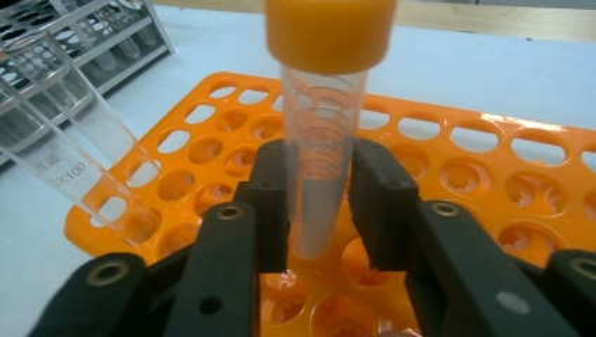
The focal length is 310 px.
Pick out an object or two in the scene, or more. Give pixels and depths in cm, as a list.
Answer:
- orange rack [422,150]: 12.6 cm
- orange cap [331,37]: 4.8 cm

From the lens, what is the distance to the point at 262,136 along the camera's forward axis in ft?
0.502

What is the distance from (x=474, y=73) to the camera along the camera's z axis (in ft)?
0.743

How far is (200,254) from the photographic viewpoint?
5.8 cm

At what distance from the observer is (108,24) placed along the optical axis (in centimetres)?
27.6

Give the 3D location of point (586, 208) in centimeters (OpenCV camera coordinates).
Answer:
(9.7, 1.3, 10.1)

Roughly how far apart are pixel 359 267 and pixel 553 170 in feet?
0.263

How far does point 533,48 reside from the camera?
0.770ft

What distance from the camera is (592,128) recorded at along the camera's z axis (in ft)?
0.583

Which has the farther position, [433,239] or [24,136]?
[24,136]

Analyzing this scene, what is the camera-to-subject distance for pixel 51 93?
10.3cm

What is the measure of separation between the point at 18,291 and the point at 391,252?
0.210 metres

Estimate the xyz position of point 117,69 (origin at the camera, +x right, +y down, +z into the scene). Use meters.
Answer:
(-0.173, -0.095, 0.292)

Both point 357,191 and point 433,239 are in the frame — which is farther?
point 357,191

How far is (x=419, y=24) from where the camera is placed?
32.5cm

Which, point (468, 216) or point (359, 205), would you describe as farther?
point (359, 205)

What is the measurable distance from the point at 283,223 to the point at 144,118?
0.767 feet

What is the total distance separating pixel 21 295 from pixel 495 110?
30.5 cm
